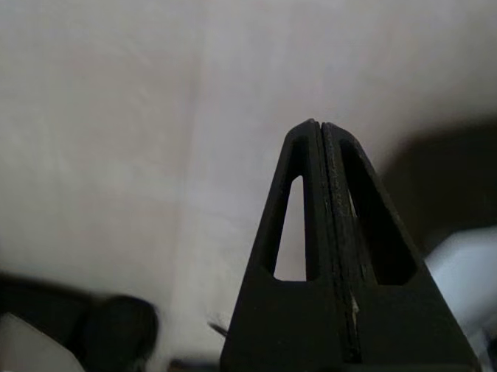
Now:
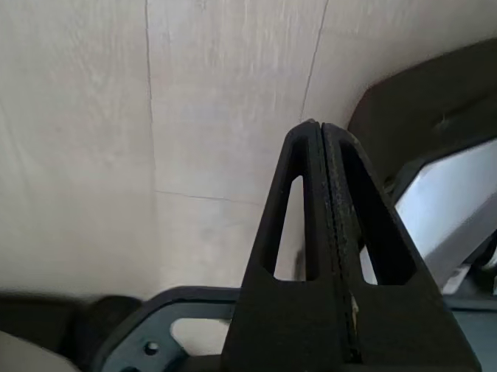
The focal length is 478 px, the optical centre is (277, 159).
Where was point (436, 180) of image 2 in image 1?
[469, 256]
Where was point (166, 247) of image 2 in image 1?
[184, 260]
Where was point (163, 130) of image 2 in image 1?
[199, 149]
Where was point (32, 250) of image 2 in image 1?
[55, 242]
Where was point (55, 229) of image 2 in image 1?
[80, 226]
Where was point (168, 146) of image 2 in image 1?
[201, 164]
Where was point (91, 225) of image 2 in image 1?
[115, 228]
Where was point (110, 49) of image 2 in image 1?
[159, 66]
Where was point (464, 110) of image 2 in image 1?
out of view
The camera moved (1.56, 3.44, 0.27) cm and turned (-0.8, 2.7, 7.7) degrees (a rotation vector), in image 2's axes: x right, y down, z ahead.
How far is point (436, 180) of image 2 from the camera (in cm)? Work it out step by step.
In image 1: (469, 256)
Lens distortion: small
With the camera's turn undone = (469, 256) rotated by (0.8, -2.7, -7.7) degrees = (453, 223)
Shift in y = 223 - 180 = 43 px
Pixels from centre = 223 - 159 = 64 px
Depth = (focal length × move down - pixels from centre × move ahead) / shift = (478 × 3.44 - 64 × 0.27) / 43 = (1644.32 - 17.28) / 43 = 1627.04 / 43 = 37.8 cm
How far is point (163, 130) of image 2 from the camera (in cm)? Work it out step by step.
In image 1: (199, 149)
Lens distortion: small
With the camera's turn undone = (199, 149) rotated by (0.8, -2.7, -7.7) degrees = (175, 154)
Shift in y = 154 - 130 = 24 px
Pixels from centre = 154 - 159 = -5 px
Depth = (focal length × move down - pixels from centre × move ahead) / shift = (478 × 3.44 - (-5) × 0.27) / 24 = (1644.32 - (-1.35)) / 24 = 1645.67 / 24 = 68.6 cm
